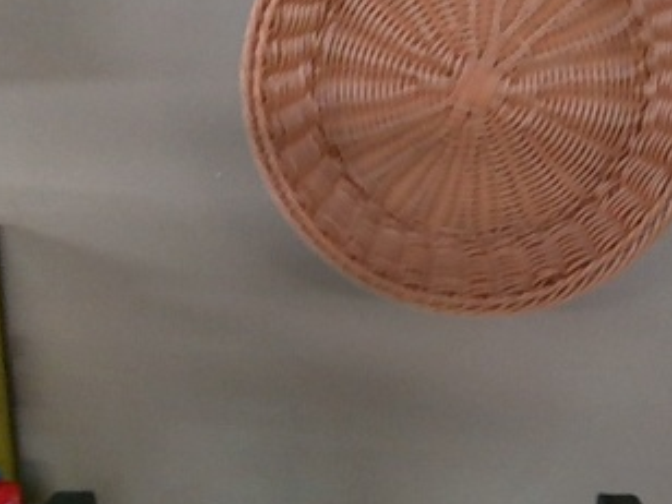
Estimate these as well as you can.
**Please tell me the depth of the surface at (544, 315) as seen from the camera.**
Close to 24.1 inches.

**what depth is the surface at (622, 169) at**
Approximately 21.4 inches.

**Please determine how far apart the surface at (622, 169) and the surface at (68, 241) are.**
Best guess: 16.0 inches.

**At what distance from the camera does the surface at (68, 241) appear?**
25.7 inches, roughly.

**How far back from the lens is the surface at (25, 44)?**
Around 23.9 inches.

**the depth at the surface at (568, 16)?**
The depth is 20.7 inches.

